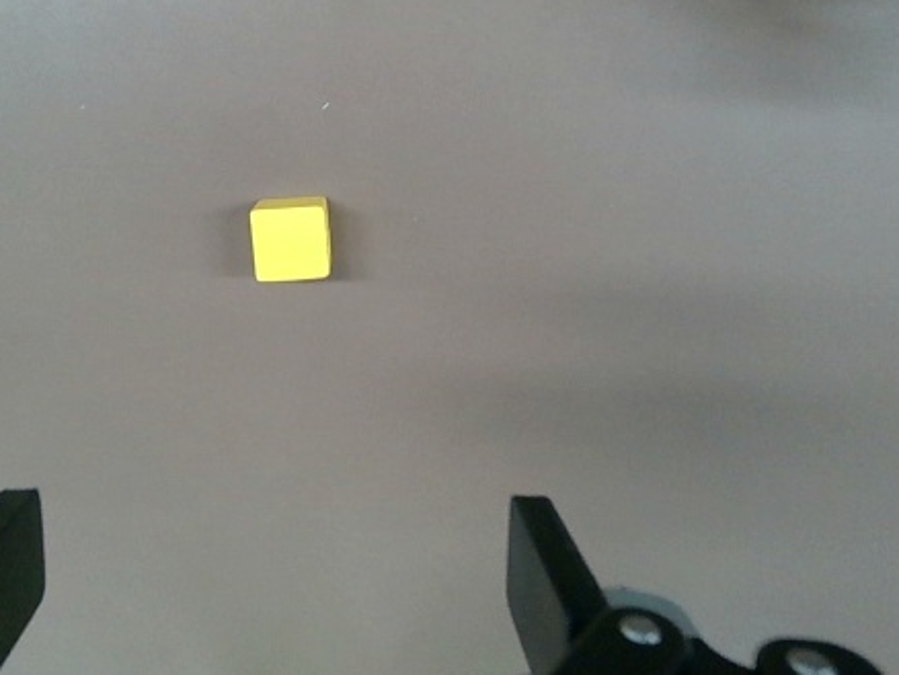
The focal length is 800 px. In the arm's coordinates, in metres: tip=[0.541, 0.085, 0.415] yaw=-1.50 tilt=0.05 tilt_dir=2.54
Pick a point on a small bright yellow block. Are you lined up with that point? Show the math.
Small bright yellow block: at (292, 228)
Spot straight below the gripper: (330, 232)
Error right in the picture: about -0.025 m
Error up in the picture: about 0.004 m
Picture right, in the arm's axes = (cos(yaw), sin(yaw)) = (cos(-1.50), sin(-1.50)) = (0.071, -0.997)
Picture up, in the arm's axes = (-sin(yaw), cos(yaw)) = (0.997, 0.071)
Move = error right * picture right + error up * picture up = -0.025 * (0.071, -0.997) + 0.004 * (0.997, 0.071) = (0.002, 0.025) m
Goal = tip + move = (0.541, 0.085) + (0.002, 0.025) = (0.543, 0.110) m
Distance to move = sqrt(0.002^2 + 0.025^2) = 0.025 m
Lined up (within 0.02 m)? 0.025 >= 0.02, so no
